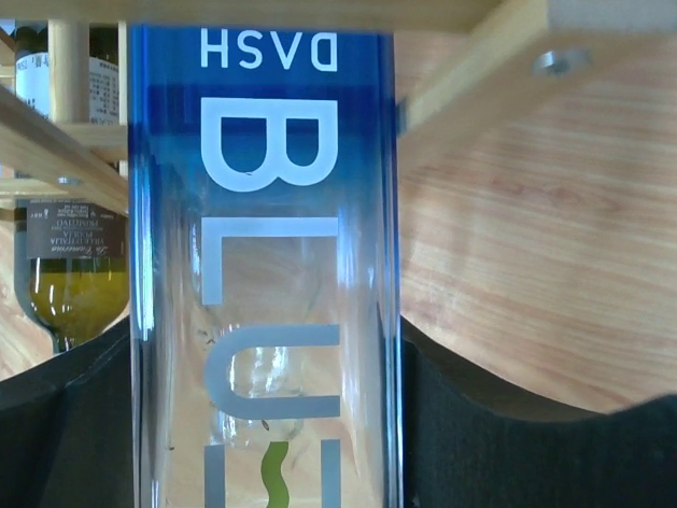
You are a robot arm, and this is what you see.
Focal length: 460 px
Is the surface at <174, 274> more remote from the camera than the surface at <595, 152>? No
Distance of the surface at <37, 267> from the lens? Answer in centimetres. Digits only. 26.4
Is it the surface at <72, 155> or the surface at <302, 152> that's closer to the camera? surface at <302, 152>
